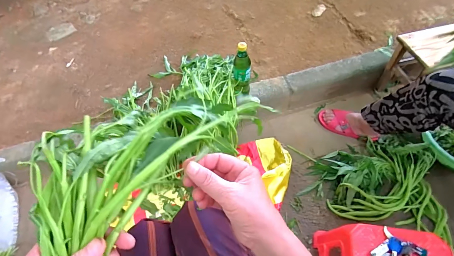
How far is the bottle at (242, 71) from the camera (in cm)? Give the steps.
Opposite edges: (241, 41), (241, 93)
Physical size ≈ 19.2 cm
Apparent size = 93 - 41 = 52 px
Focal length ≈ 260 px
Distance from the camera = focal length × physical size / apparent size = 260 × 19.2 / 52 = 96.0 cm
